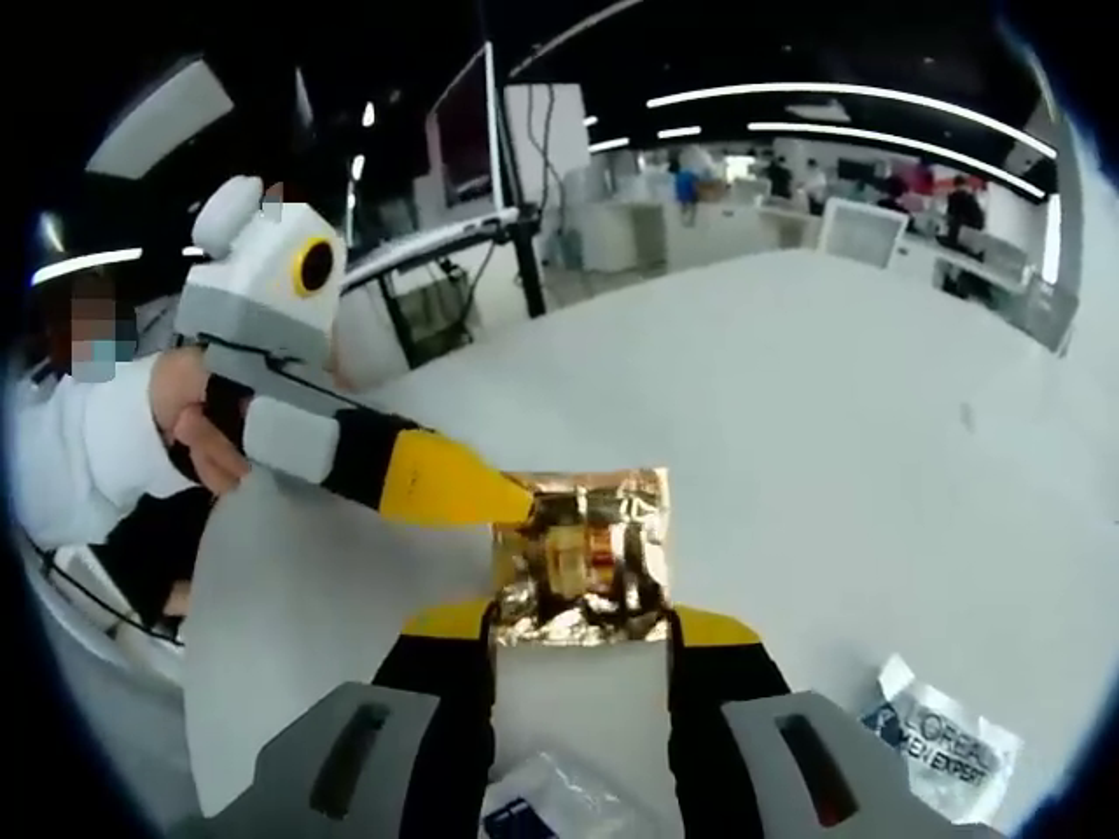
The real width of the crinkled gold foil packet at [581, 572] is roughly 6 cm.
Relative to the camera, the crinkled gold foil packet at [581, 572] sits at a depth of 11 cm.
